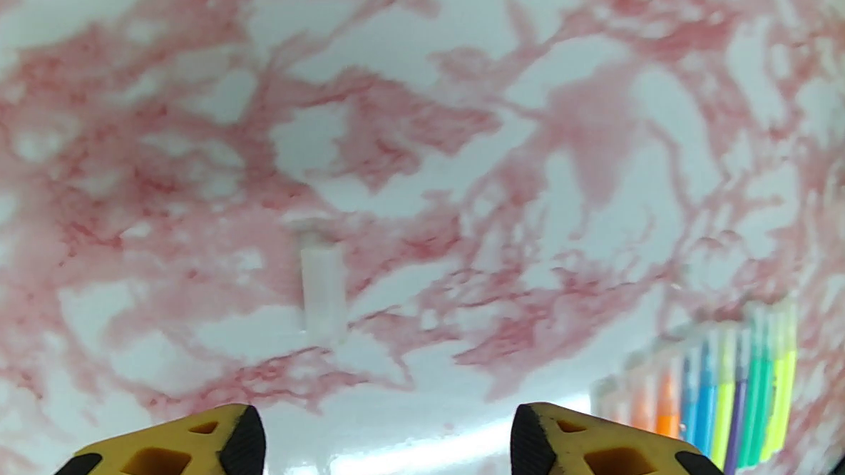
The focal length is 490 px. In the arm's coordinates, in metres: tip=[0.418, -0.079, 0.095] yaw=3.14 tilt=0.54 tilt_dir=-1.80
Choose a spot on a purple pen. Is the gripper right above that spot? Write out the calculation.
Purple pen: at (744, 344)
Going straight down, the gripper lands at: (329, 321)
Gap right in the picture ≈ 0.237 m
Gap up in the picture ≈ -0.039 m
Picture right, in the arm's axes = (cos(yaw), sin(yaw)) = (cos(3.14), sin(3.14)) = (-1.000, 0.002)
Picture up, in the arm's axes = (-sin(yaw), cos(yaw)) = (-0.002, -1.000)
Move = gap right × picture right + gap up × picture up = 0.237 × (-1.000, 0.002) + (-0.039) × (-0.002, -1.000) = (-0.237, 0.039) m
Target = tip + move = (0.418, -0.079) + (-0.237, 0.039) = (0.181, -0.040) m
Length of the move = √((-0.237)² + 0.039²) = 0.240 m
Lined up (within 0.02 m)? 0.240 ≥ 0.02, so no
